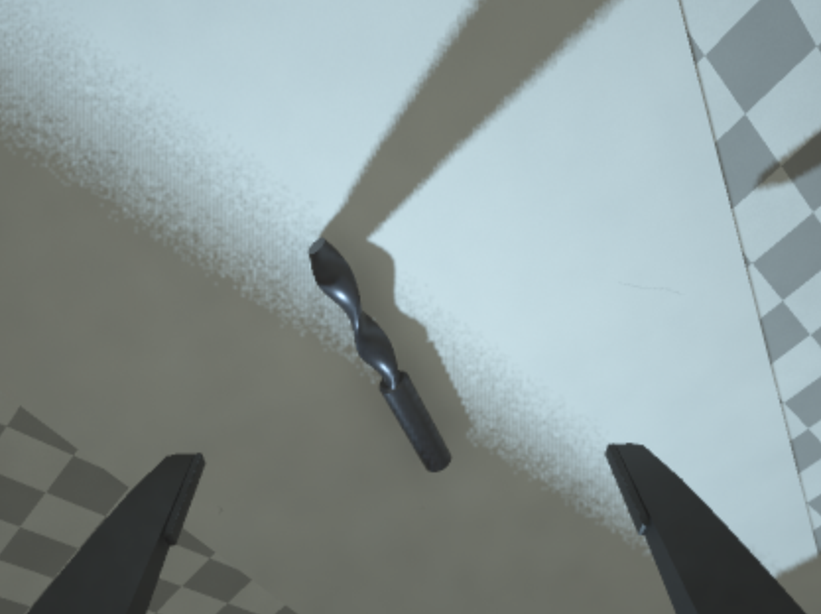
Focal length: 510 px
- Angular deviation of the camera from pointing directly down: 28°
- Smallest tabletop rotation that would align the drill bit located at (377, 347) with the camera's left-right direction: 67°
